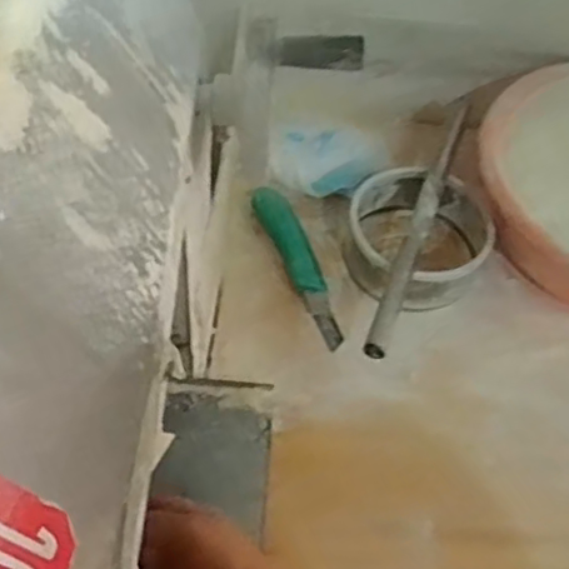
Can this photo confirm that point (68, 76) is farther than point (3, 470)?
Yes

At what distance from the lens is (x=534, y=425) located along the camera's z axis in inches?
25.56

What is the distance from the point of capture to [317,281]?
0.693 meters

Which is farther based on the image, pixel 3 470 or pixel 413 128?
pixel 413 128

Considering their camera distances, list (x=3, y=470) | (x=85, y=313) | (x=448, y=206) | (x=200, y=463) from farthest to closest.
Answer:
(x=448, y=206)
(x=200, y=463)
(x=85, y=313)
(x=3, y=470)

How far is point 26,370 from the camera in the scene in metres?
0.270

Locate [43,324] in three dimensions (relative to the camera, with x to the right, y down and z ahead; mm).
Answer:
(-90, 15, 283)

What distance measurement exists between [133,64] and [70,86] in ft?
0.180

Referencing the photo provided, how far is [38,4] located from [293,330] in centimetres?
41.1

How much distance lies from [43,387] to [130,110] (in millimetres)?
153

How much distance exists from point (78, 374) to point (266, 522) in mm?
338

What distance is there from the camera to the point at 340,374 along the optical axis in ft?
2.159

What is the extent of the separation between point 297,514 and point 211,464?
0.251 ft

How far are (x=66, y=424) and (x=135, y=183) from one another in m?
0.126

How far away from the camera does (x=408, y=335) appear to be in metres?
0.664

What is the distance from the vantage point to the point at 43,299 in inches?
11.27

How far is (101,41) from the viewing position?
14.05 inches

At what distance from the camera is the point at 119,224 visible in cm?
34.2

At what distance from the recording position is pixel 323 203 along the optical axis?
2.419ft

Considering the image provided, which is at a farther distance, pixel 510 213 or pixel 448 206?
pixel 448 206

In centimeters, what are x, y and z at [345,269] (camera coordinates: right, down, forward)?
(5.4, -1.3, 70.2)

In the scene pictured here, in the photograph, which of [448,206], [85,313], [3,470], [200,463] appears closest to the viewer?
[3,470]

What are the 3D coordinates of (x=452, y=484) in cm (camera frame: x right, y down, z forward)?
(13.2, 15.9, 62.9)
